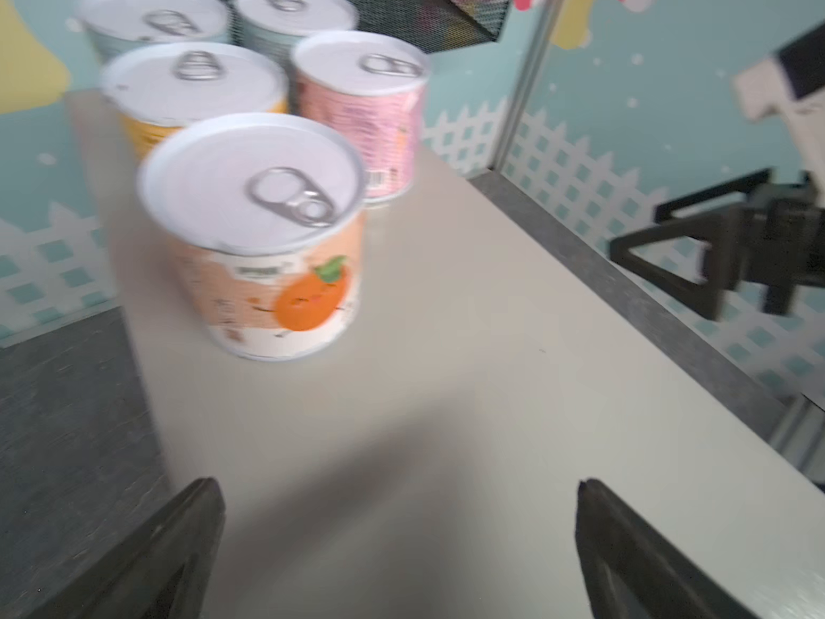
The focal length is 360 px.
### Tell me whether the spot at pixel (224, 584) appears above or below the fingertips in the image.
below

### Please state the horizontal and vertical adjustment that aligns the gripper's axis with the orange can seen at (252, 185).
1.9in left, 2.5in up

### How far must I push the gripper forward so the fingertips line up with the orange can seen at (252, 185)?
2.6in

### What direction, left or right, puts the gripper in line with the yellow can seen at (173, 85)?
left

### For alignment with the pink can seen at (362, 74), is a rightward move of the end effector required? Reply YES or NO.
NO

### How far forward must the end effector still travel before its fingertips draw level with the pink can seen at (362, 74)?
6.1in

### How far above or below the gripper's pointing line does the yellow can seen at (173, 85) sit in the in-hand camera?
3.8in up

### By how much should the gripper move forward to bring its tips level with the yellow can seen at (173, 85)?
4.8in

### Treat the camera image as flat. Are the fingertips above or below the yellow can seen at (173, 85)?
below

